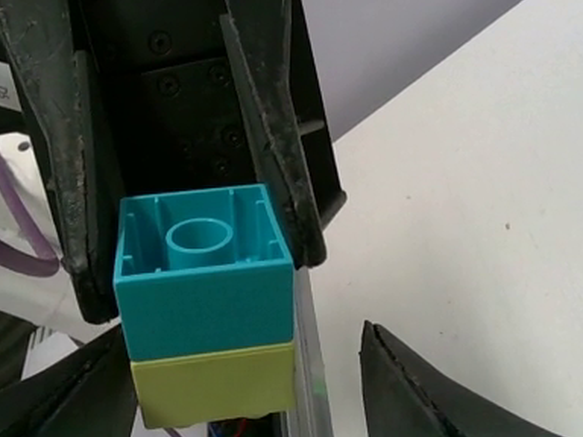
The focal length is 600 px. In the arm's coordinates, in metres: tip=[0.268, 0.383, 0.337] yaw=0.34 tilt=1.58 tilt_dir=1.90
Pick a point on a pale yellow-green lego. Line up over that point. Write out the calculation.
Pale yellow-green lego: at (234, 383)
Where the gripper would land: (251, 336)
Error right in the picture: about 0.008 m (measured parallel to the ground, though from here the point appears left of the landing spot)
Error up in the picture: about -0.022 m
Picture right, in the arm's axes = (cos(yaw), sin(yaw)) = (cos(0.34), sin(0.34)) = (0.943, 0.333)
Picture up, in the arm's axes = (-sin(yaw), cos(yaw)) = (-0.333, 0.943)
Move = error right * picture right + error up * picture up = 0.008 * (0.943, 0.333) + (-0.022) * (-0.333, 0.943) = (0.015, -0.018) m
Target = tip + move = (0.268, 0.383) + (0.015, -0.018) = (0.283, 0.365) m
Length of the move = sqrt(0.015^2 + (-0.018)^2) = 0.023 m
Already lined up (within 0.02 m)? 0.023 >= 0.02, so no
